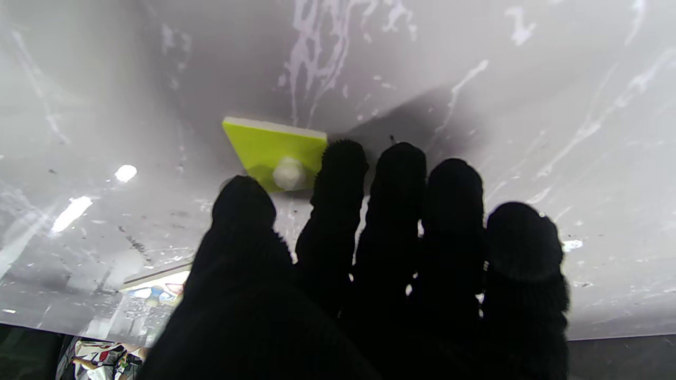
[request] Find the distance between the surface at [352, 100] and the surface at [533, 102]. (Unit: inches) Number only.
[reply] 2.4
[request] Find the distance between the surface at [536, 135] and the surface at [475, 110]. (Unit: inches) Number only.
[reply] 1.1
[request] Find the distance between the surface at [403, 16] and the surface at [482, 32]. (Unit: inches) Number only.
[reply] 0.9
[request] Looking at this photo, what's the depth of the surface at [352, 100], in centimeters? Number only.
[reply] 9.9
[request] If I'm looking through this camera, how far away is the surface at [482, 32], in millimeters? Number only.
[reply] 79
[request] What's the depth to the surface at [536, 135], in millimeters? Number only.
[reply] 106
